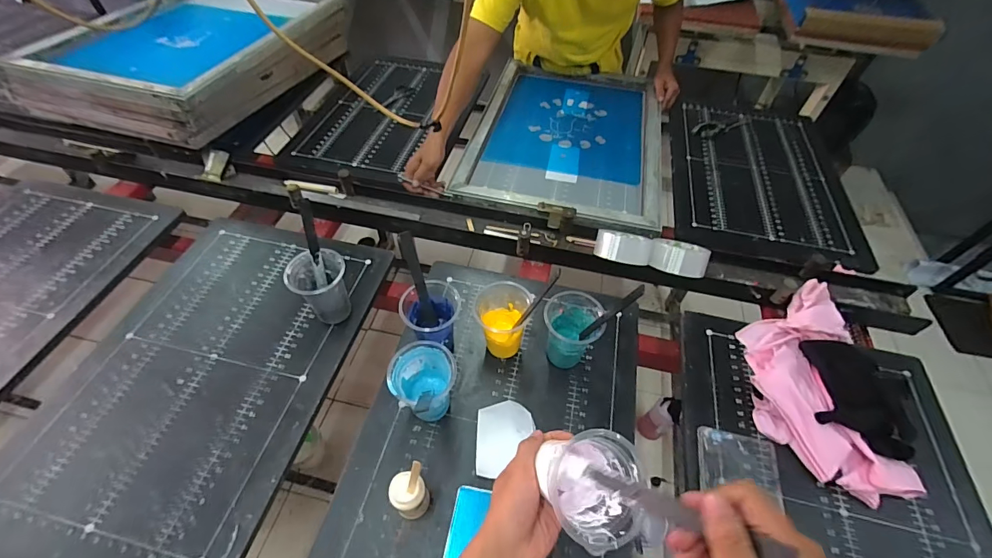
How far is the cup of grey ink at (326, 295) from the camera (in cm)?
69.8
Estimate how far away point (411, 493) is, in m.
0.49
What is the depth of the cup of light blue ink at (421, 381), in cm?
59.7
